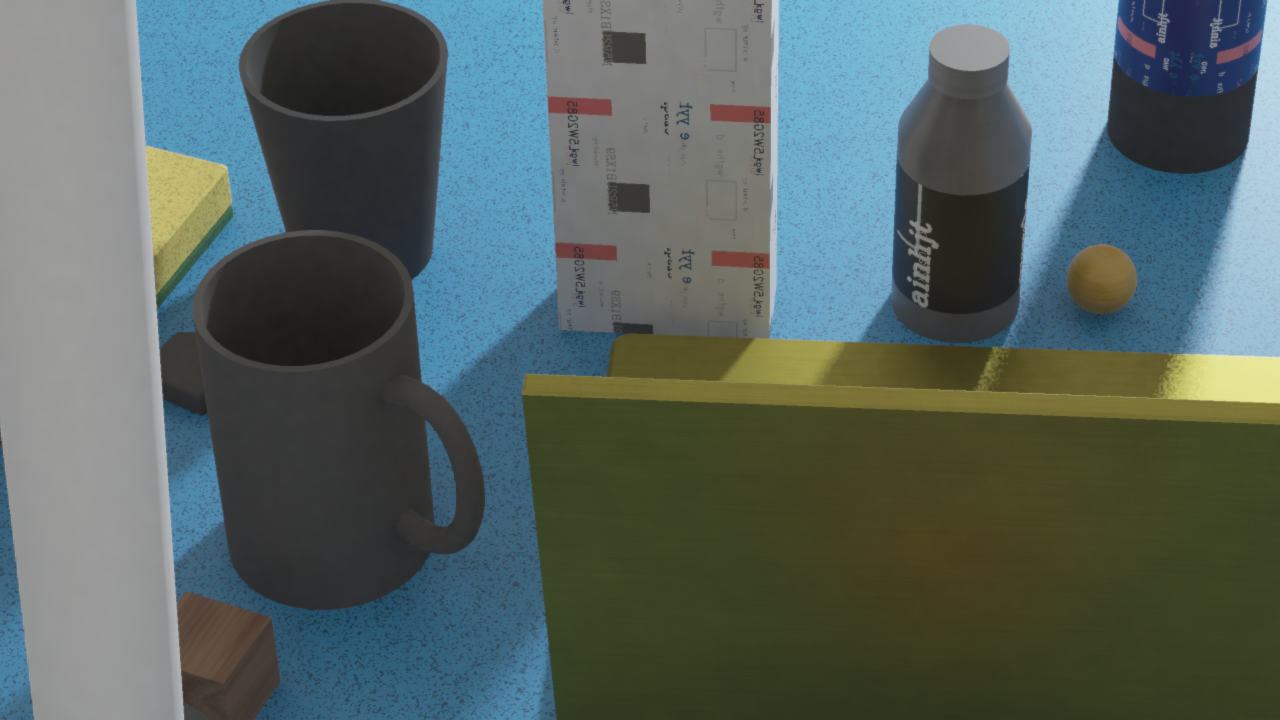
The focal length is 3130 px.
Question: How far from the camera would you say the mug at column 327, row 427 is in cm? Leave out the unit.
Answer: 106.8

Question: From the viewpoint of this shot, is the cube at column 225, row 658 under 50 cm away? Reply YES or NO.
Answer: NO

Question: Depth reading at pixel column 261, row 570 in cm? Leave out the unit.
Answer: 112.1

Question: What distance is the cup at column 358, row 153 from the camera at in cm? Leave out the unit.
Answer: 120.0

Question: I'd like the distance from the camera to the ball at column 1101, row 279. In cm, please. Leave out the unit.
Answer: 122.0

